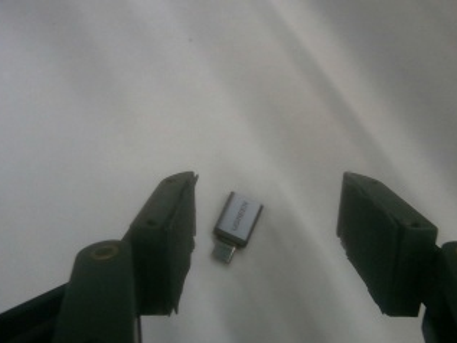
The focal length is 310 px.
What's the actual width across the small grey adapter? Answer in a sentence.
Answer: The breadth of the small grey adapter is about 1.3 cm.
Checking: how far is the small grey adapter from my camera right now? Answer in a sentence.
Answer: Looking through the camera, the small grey adapter is about 12.6 cm away.
